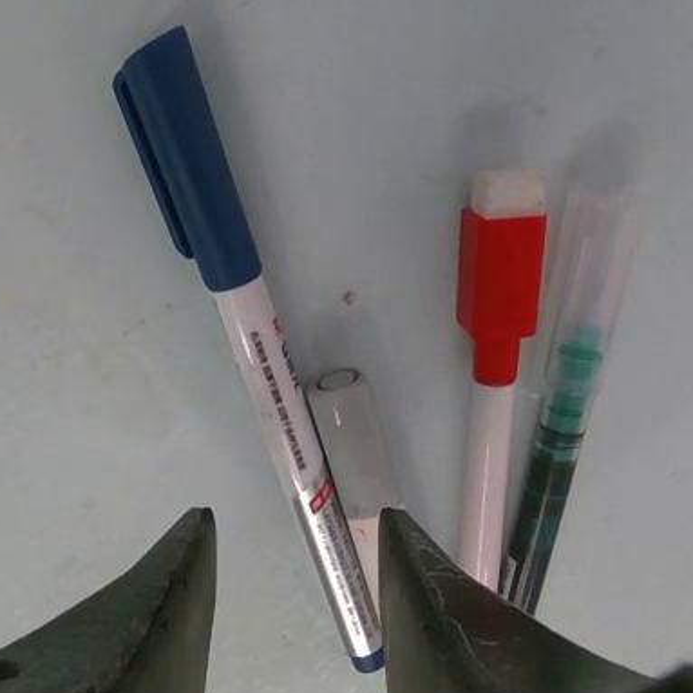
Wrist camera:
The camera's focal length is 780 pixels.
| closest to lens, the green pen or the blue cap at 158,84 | The blue cap |
